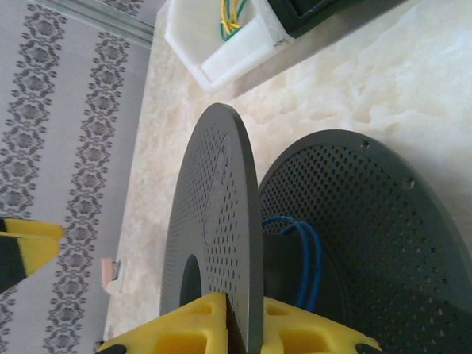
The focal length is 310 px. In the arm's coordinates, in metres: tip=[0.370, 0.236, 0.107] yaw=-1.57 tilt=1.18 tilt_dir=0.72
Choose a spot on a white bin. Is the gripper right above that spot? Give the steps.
White bin: at (236, 51)
Spot straight below the gripper: (384, 306)
Offset right in the image ≈ -0.084 m
Offset up in the image ≈ 0.189 m
Image right, in the arm's axes = (cos(yaw), sin(yaw)) = (cos(-1.57), sin(-1.57)) = (0.001, -1.000)
Image up, in the arm's axes = (-sin(yaw), cos(yaw)) = (1.000, 0.001)
Move = offset right × image right + offset up × image up = -0.084 × (0.001, -1.000) + 0.189 × (1.000, 0.001) = (0.189, 0.084) m
Target = tip + move = (0.370, 0.236) + (0.189, 0.084) = (0.559, 0.320) m
Length of the move = √(0.189² + 0.084²) = 0.207 m
Lined up (within 0.02 m)? 0.207 ≥ 0.02, so no
